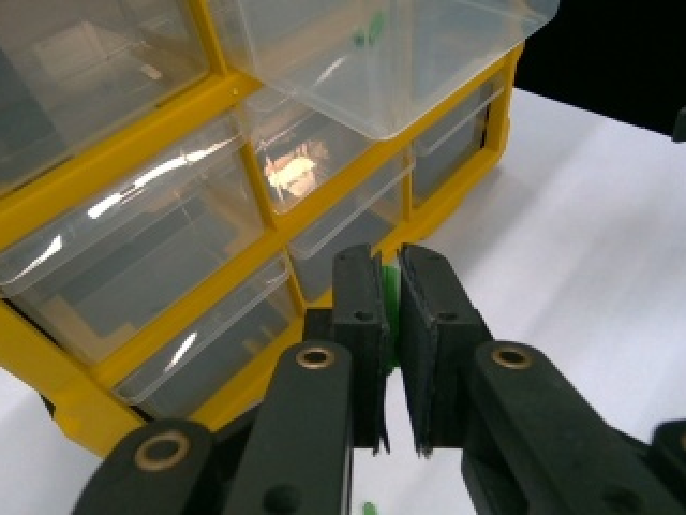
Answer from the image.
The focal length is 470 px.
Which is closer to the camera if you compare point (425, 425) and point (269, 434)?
point (269, 434)
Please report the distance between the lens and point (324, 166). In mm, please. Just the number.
281
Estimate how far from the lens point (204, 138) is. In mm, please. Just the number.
196
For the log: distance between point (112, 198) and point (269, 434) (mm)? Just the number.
153
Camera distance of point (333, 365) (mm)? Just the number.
70
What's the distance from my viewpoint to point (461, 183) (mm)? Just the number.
413
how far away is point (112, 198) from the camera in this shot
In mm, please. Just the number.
178
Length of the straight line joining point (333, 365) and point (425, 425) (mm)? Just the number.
25
